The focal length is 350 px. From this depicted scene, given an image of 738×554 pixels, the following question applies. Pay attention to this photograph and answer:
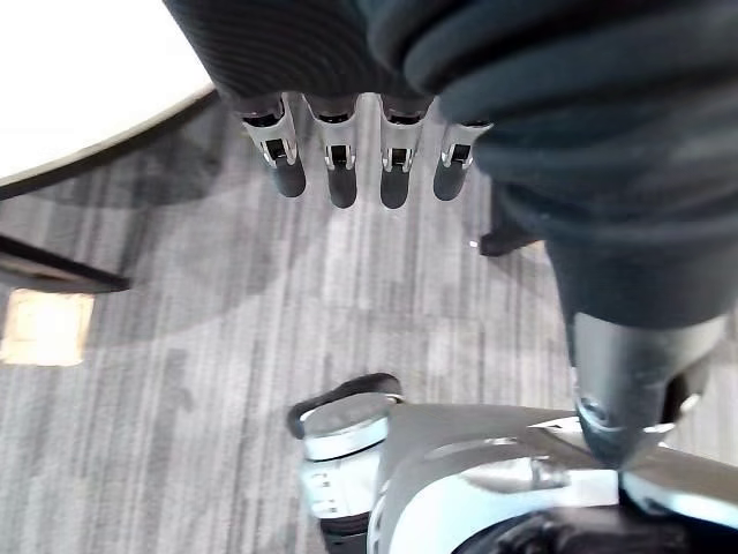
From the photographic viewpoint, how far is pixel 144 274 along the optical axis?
58.2cm

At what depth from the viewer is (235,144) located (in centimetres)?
63.8

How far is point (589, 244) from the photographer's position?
0.205 ft

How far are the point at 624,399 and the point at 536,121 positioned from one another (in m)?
0.067

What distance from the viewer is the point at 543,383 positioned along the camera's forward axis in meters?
0.678

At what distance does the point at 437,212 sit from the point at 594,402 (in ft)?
2.085

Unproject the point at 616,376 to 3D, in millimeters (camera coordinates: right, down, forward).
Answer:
(53, 20, 78)

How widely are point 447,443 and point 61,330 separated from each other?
0.681 m

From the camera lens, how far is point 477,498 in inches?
4.55

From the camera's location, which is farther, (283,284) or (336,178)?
(283,284)

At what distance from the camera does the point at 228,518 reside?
546mm

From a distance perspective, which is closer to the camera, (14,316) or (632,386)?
(632,386)

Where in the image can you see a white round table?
[81,81]

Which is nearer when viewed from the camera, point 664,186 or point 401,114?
point 664,186

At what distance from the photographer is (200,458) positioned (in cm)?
55.5

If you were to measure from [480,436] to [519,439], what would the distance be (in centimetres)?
1.6

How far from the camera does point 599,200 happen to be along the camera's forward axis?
0.183ft

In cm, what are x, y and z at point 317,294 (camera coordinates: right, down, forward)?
(-10.9, 1.3, 61.8)
